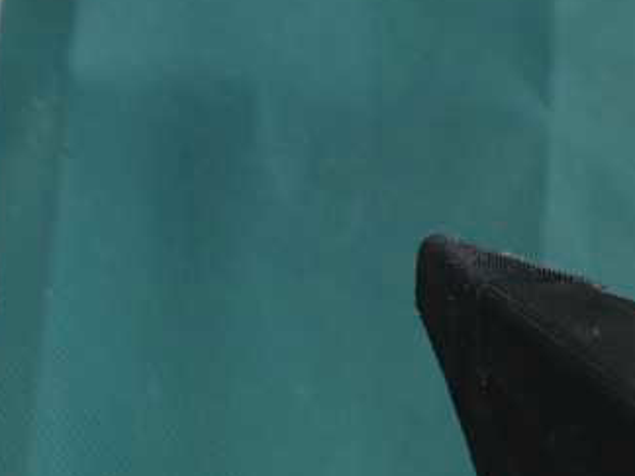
The surface at (130, 263) has a depth from the camera of 0.265 m.
The photo places the surface at (316, 386) at a depth of 0.268 m.
From the lens, the surface at (624, 12) is about 0.300 m away.
Going straight from the surface at (624, 12) to the surface at (159, 163) covers 0.116 m.
Measured from the camera, the surface at (594, 147) is 0.292 m away.
From the lens, the surface at (120, 145) is about 0.270 m away.
By my estimate, the surface at (453, 202) is 0.283 m from the camera.
A string stretched from the surface at (130, 263) to the surface at (120, 145) would measure 0.026 m.
